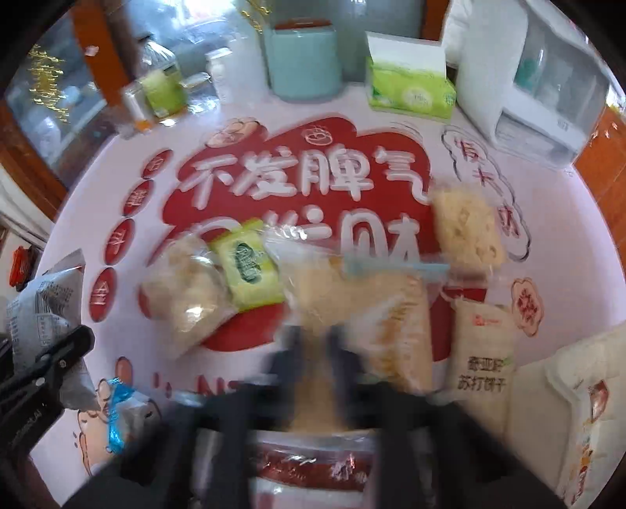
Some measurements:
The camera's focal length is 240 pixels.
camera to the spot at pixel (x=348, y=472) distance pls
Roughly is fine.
116 mm

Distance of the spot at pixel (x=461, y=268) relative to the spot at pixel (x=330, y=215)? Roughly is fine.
120 mm

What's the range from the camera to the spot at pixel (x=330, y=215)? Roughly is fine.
208 mm

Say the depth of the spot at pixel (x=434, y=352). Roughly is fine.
152 mm

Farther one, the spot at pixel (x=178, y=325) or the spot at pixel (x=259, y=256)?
The spot at pixel (x=259, y=256)

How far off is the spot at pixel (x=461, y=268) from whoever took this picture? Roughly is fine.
160 mm

